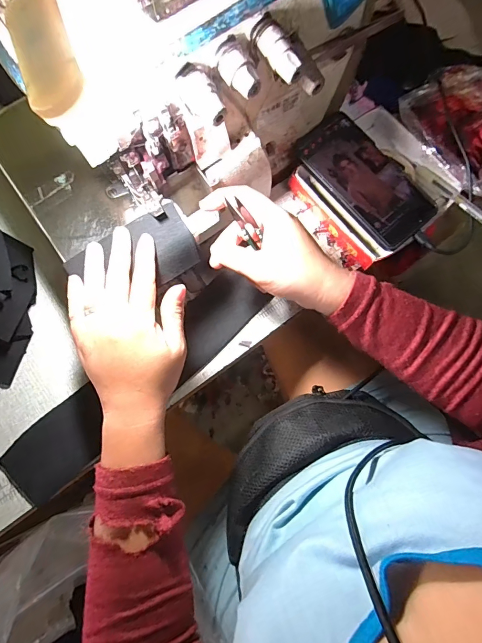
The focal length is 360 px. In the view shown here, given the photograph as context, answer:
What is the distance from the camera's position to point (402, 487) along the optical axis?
0.814ft

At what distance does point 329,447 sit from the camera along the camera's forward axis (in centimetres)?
39.7

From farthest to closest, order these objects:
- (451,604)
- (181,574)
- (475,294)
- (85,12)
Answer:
1. (475,294)
2. (181,574)
3. (85,12)
4. (451,604)

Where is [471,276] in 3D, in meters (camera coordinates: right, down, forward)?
(0.733, -0.143, 1.157)

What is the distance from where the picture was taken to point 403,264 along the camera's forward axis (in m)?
0.958

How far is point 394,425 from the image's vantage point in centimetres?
40.8

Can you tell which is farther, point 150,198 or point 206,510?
point 206,510

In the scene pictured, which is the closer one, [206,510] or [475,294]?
[206,510]

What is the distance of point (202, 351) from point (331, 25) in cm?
32.5

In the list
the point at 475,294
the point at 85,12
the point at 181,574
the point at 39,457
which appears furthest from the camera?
the point at 475,294

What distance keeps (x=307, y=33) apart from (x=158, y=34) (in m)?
0.128

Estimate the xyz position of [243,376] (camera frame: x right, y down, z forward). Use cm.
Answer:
(0.7, 17.0, 112.2)

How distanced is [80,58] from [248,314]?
0.273m

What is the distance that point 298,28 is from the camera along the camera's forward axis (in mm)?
281

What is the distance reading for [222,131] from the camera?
0.310m

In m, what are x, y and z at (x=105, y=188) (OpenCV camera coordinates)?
(-0.125, -0.122, 0.336)

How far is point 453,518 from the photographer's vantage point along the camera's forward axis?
20.8cm

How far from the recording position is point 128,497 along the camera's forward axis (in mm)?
283

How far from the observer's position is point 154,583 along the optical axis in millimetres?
280

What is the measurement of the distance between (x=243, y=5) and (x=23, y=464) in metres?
0.462

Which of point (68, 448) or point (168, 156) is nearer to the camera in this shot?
point (168, 156)

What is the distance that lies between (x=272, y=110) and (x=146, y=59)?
0.469ft

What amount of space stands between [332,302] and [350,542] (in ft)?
0.559
